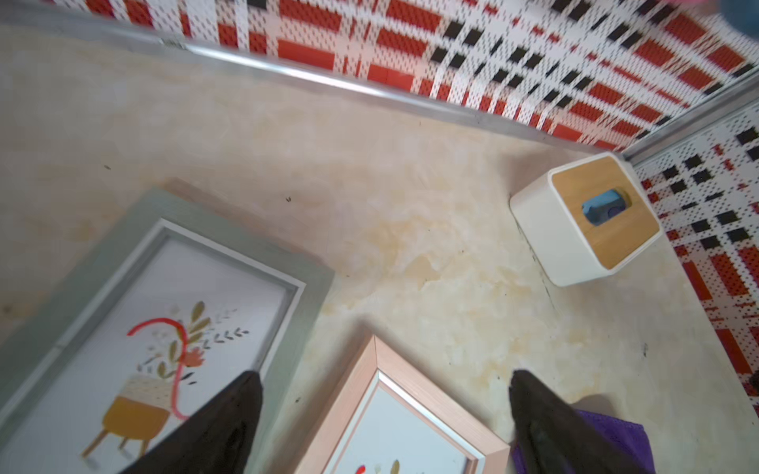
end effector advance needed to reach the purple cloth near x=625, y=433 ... 3.2 in
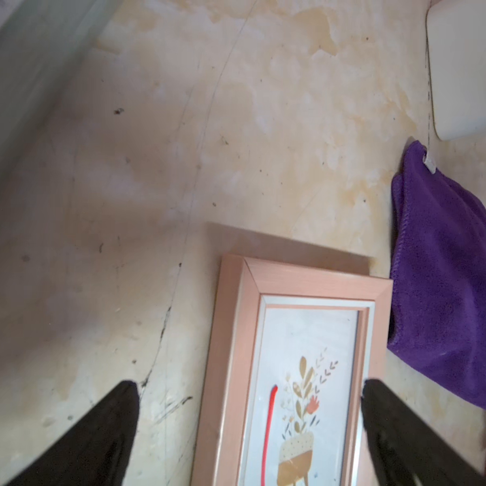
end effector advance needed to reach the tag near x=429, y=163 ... 8.1 in
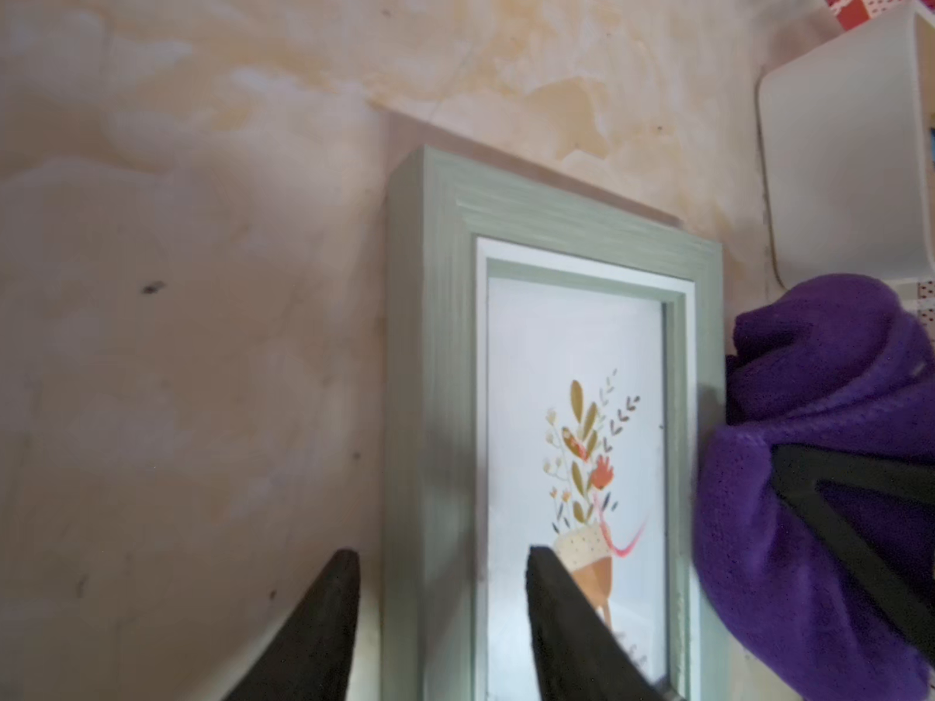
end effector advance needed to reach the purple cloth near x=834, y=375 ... 2.5 in
